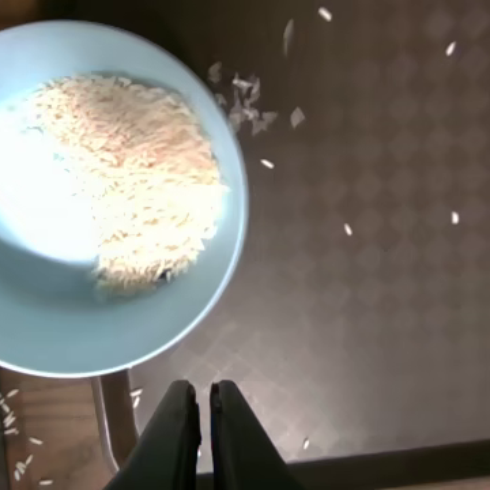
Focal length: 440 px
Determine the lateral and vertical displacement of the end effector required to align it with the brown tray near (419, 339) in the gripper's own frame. right by 11.3 centimeters and down by 7.2 centimeters
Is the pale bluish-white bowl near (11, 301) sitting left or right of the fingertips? left
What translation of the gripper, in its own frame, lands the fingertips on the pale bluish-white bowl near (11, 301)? left by 7.5 centimeters, down by 2.4 centimeters and forward by 7.6 centimeters
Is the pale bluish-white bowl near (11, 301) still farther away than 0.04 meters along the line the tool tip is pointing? yep
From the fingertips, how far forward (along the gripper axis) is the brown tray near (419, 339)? around 11.3 centimeters
